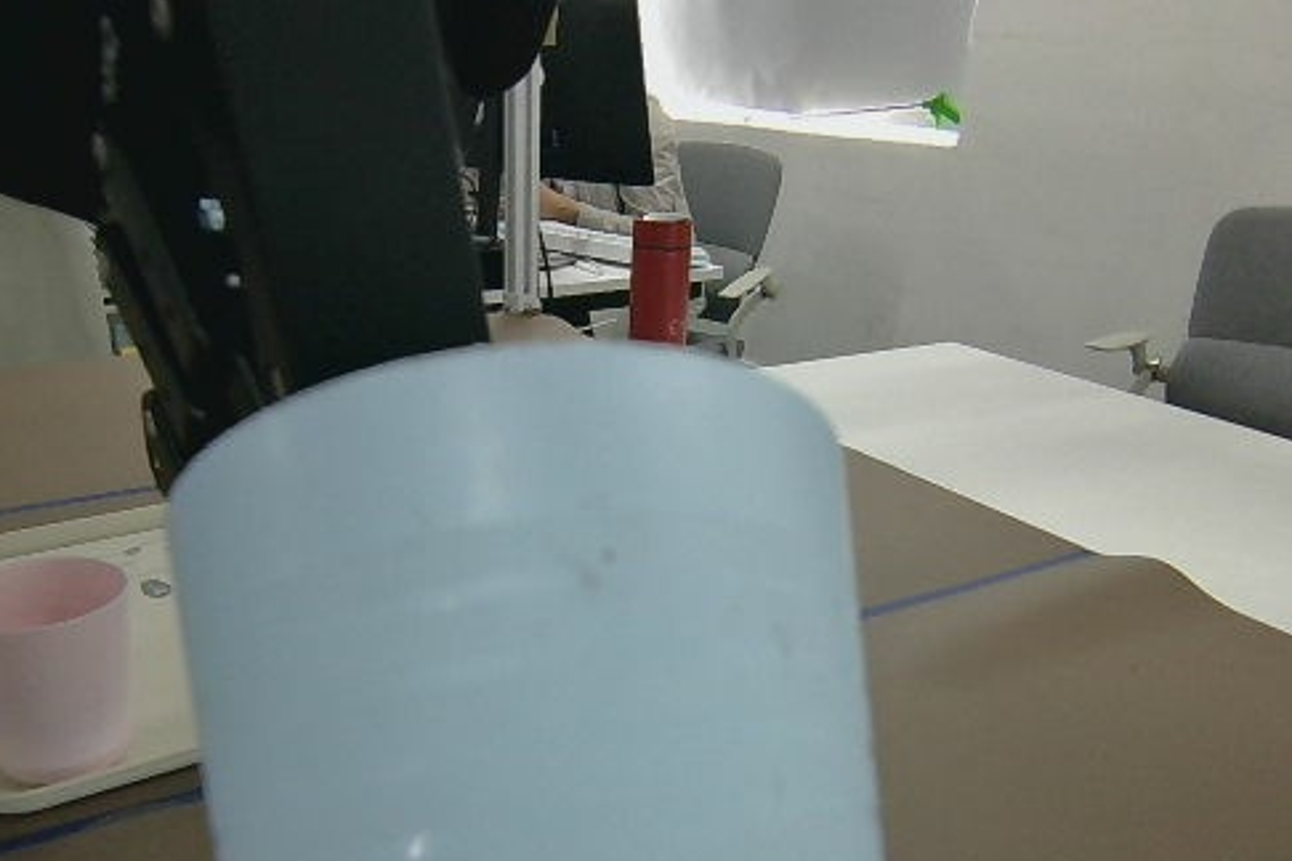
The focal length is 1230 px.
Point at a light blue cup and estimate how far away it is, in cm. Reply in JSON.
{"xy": [517, 601], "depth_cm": 10.0}
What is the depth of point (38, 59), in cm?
18.2
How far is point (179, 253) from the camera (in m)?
0.167
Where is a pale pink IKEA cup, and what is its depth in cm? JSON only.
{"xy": [38, 633], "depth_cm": 50.7}
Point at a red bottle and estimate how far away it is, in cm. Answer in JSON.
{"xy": [660, 235], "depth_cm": 129.4}
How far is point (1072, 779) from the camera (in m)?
0.571
